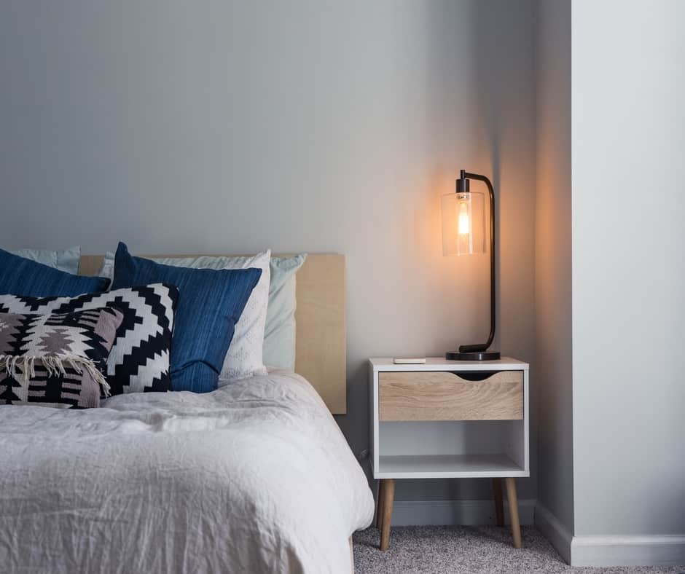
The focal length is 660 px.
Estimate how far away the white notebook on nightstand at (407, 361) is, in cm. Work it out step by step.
Edge pixels: (392, 361), (426, 361)
True size ≈ 11.6 cm
Apparent size = 426 − 392 = 34 px
Distance = focal length × true size ÷ apparent size = 660 × 11.6 ÷ 34 = 225.2 cm
